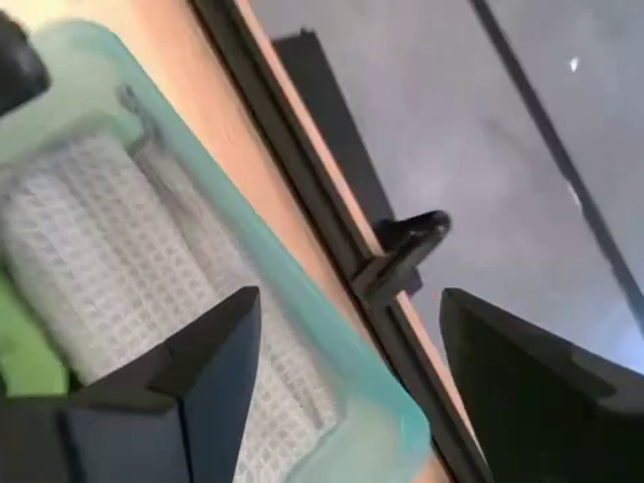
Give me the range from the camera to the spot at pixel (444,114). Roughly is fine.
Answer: 125 cm
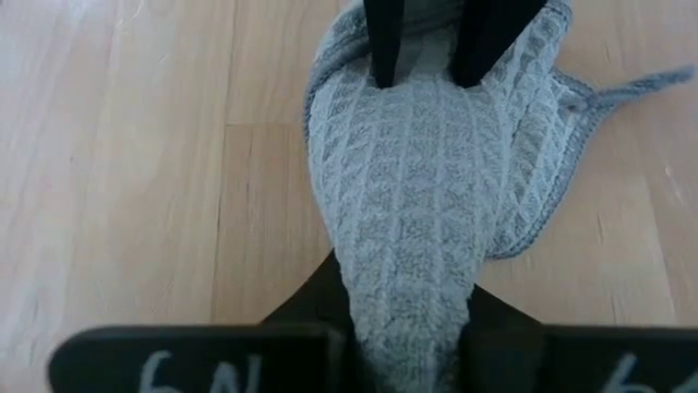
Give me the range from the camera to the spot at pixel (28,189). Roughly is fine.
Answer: 11 cm
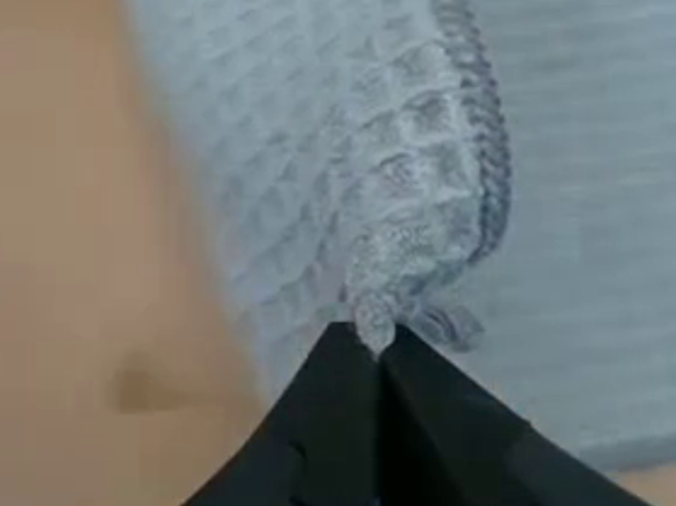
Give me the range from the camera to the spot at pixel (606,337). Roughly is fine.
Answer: 18 cm
